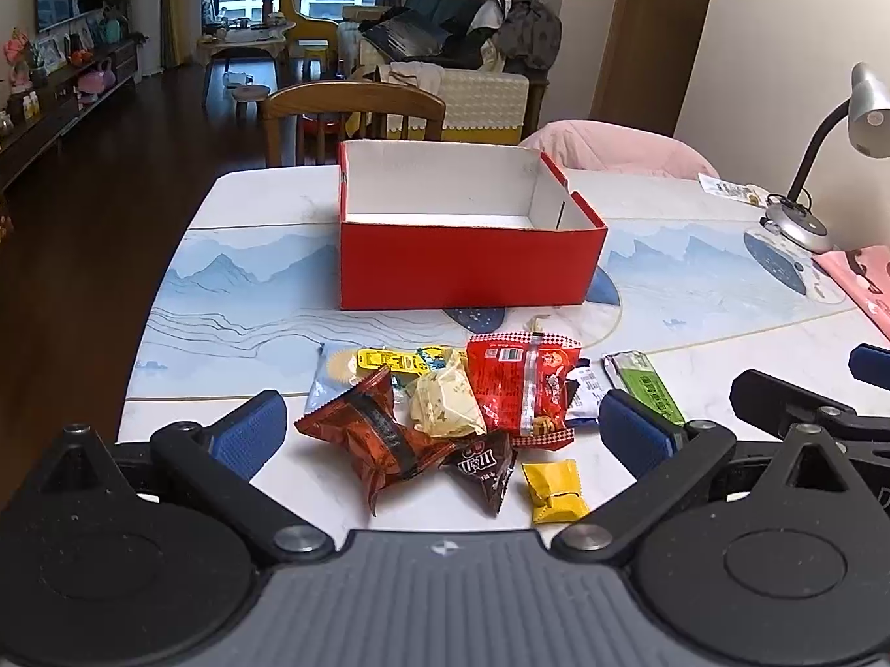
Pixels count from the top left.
Someone mistakenly called the smaller of these two the bigger one. Which did they call bigger, the red box at (469, 261) or the snacks at (450, 411)?
=> the snacks
Would the gripper need to open wider for the snacks at (450, 411) than for the red box at (469, 261)?
=> no
